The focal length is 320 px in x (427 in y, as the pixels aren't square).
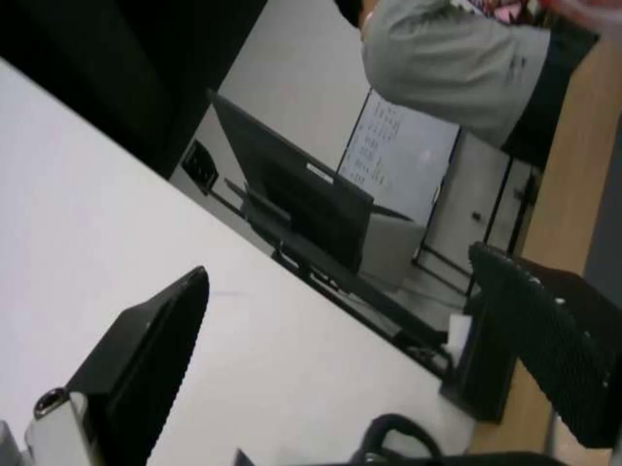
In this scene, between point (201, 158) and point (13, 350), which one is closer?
point (13, 350)

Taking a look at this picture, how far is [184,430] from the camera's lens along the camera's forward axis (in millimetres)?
784

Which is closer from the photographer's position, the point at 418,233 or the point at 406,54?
the point at 406,54

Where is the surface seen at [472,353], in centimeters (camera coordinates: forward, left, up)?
(67.6, -34.9, -19.1)

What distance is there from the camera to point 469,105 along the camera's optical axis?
118.1 centimetres

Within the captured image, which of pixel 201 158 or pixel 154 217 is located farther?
pixel 201 158

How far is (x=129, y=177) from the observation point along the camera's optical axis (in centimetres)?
94.8

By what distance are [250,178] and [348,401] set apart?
602 mm

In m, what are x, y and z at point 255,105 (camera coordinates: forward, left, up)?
(3.292, 0.581, 1.028)

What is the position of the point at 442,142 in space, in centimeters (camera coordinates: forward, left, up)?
(283.4, -118.5, 63.6)

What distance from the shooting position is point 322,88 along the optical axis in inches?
128.13

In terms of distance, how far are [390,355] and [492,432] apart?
9.60 inches

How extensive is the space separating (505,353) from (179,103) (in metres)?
3.358

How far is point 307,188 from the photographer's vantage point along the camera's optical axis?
912 millimetres

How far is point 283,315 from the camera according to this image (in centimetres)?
83.5

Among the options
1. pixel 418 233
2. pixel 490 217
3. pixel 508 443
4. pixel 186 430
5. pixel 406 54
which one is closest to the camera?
pixel 508 443

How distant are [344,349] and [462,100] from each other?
2.833ft

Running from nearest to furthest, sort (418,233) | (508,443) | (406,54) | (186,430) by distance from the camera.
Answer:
1. (508,443)
2. (186,430)
3. (406,54)
4. (418,233)

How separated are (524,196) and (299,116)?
2187 mm

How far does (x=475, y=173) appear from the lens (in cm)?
289.9

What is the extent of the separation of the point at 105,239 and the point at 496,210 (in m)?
2.977

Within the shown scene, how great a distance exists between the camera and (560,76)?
40.75 inches

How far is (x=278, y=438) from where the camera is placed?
0.771 meters
